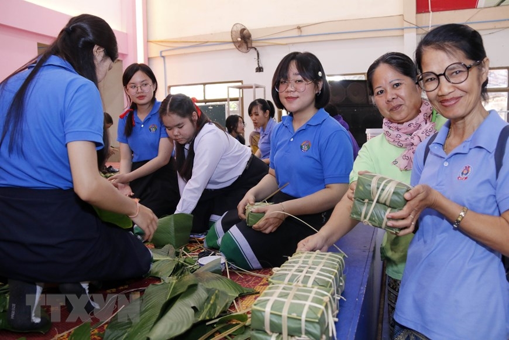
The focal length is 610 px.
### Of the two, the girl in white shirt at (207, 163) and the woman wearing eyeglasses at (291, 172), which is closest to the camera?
woman wearing eyeglasses

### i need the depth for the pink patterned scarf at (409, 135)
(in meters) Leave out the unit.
2.033

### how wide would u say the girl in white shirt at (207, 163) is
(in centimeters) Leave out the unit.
34.8

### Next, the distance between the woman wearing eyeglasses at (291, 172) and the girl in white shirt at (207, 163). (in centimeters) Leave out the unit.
54.8

